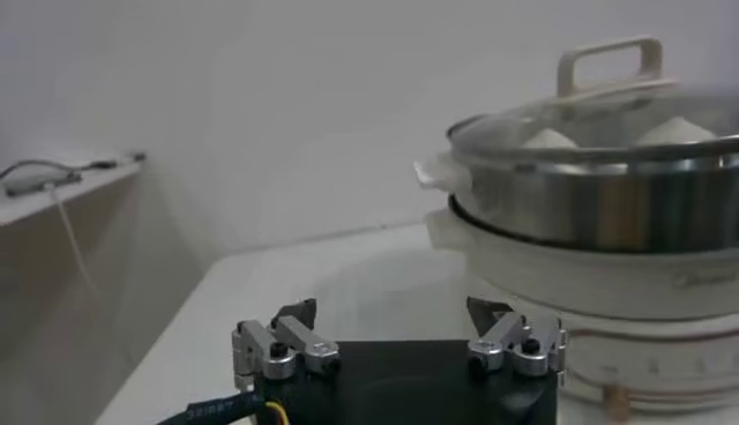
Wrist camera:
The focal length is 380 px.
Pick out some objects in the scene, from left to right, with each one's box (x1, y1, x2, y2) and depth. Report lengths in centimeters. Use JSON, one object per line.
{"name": "white shelf", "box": [0, 163, 141, 226], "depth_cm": 43.8}
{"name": "black power cable", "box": [0, 152, 145, 180], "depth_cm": 63.2}
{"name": "white electric steamer pot", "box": [415, 37, 739, 411], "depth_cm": 24.3}

